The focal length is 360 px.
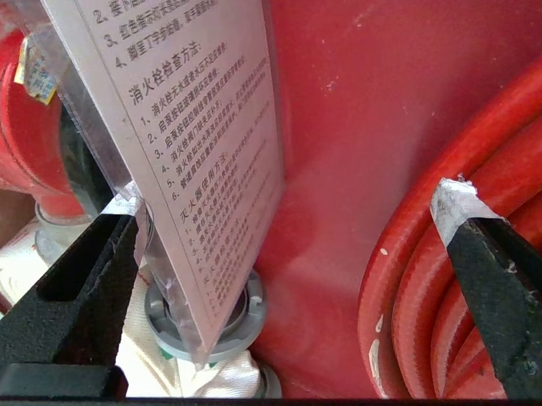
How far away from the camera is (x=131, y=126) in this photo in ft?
0.390

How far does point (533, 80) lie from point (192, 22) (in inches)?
4.80

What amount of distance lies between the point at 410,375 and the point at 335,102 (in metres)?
0.159

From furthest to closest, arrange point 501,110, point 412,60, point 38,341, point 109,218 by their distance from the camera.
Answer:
point 412,60
point 501,110
point 109,218
point 38,341

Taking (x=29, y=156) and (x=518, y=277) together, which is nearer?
(x=518, y=277)

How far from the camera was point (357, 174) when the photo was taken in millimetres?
229

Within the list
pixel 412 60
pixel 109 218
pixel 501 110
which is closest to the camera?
pixel 109 218

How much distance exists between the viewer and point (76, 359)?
0.232 ft

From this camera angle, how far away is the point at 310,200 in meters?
0.261

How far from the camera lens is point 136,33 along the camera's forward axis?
11.5 cm

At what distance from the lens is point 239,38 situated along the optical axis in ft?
0.566

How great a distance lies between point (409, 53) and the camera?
0.172 metres

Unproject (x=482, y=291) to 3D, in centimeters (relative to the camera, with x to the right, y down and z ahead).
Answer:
(5.4, 2.3, 9.2)

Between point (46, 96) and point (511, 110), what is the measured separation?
0.183 metres

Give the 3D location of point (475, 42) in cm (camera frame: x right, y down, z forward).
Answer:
(8.9, -6.9, 15.7)

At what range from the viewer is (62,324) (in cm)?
6.9

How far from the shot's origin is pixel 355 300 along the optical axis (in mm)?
313

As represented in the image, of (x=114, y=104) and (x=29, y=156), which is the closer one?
(x=114, y=104)

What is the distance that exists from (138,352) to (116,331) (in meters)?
0.258

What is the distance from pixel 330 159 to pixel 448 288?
10.3cm

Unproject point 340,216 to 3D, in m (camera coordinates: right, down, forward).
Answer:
(0.049, 0.009, 0.258)

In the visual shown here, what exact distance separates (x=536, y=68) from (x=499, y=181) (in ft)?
0.125

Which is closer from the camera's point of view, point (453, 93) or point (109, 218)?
point (109, 218)
